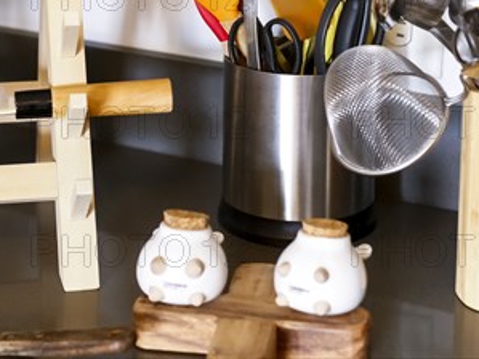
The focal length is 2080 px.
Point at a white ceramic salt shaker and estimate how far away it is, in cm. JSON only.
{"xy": [321, 270], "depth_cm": 158.1}
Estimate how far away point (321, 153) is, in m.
1.772
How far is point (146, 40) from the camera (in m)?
2.062
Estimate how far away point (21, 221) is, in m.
1.907
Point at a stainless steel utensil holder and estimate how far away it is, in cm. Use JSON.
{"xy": [284, 159], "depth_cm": 177.7}
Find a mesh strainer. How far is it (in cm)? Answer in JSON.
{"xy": [382, 109], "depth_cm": 169.8}
